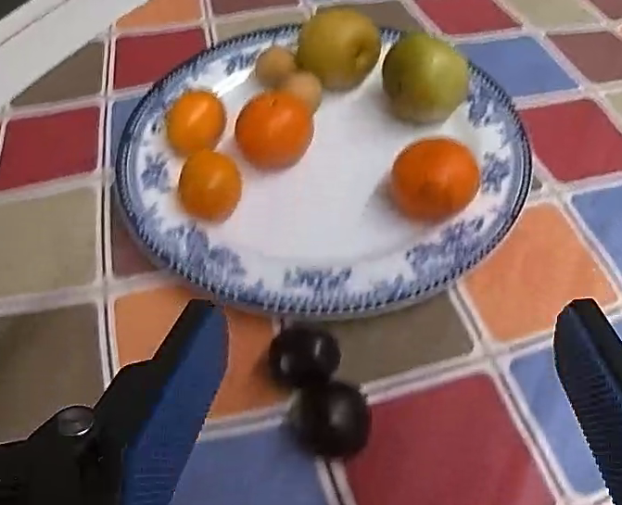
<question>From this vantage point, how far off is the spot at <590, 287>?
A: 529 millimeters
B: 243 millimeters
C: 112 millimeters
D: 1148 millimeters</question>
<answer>B</answer>
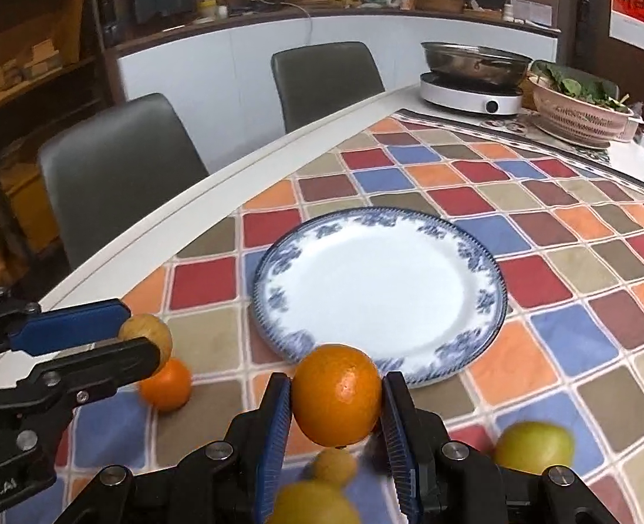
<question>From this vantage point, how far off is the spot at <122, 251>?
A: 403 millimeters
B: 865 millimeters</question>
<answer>A</answer>
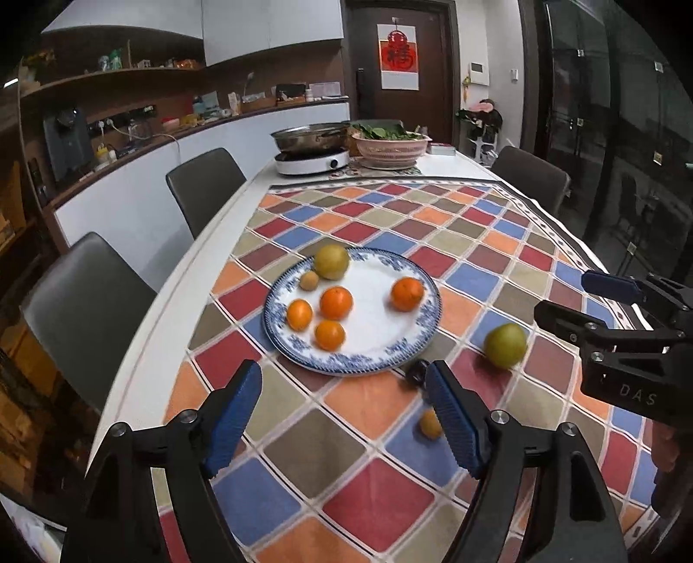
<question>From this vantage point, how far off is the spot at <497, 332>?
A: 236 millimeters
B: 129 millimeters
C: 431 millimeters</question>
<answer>A</answer>
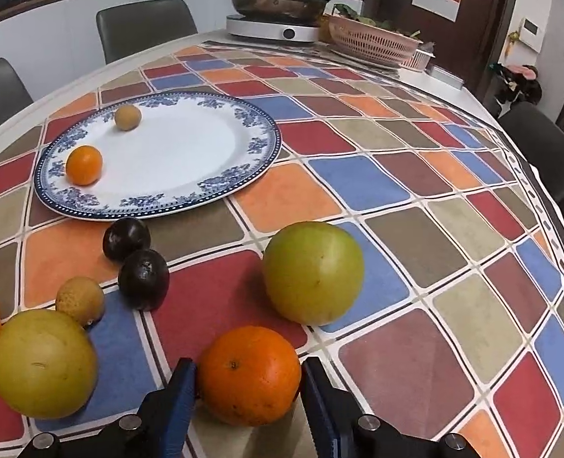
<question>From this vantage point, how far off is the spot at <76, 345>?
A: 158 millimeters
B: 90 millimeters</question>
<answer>B</answer>
